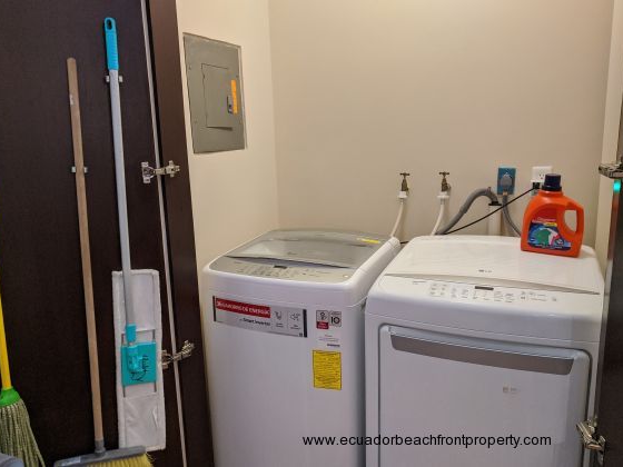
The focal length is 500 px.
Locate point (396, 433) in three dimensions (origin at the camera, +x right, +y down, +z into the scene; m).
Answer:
(0.24, 0.57, 1.43)

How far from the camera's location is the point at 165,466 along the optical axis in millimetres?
1520

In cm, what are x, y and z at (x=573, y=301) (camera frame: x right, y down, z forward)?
(63, 16, 122)

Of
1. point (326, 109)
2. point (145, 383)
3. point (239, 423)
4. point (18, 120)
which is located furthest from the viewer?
point (326, 109)

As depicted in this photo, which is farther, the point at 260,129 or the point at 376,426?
the point at 260,129

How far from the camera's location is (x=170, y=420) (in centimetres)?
153

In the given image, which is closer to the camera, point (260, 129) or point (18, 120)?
point (18, 120)

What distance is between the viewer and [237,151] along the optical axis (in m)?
1.96

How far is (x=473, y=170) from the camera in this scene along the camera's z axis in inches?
76.4

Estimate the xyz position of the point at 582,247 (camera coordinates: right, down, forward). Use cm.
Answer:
(88, 5, 164)

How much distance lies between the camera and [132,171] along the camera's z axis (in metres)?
1.35

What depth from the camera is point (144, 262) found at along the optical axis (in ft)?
4.59

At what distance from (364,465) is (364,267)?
62 centimetres

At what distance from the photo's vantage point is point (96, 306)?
51.7 inches

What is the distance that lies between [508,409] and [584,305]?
0.32m

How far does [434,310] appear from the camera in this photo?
1293mm

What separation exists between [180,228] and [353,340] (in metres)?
0.61

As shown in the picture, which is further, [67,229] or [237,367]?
[237,367]

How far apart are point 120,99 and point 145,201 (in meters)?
0.28

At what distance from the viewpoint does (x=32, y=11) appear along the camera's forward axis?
3.72 feet

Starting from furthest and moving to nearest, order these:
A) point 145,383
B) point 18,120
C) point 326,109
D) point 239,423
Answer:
point 326,109 > point 239,423 > point 145,383 > point 18,120

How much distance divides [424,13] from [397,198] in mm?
709

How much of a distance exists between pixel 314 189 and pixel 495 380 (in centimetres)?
120
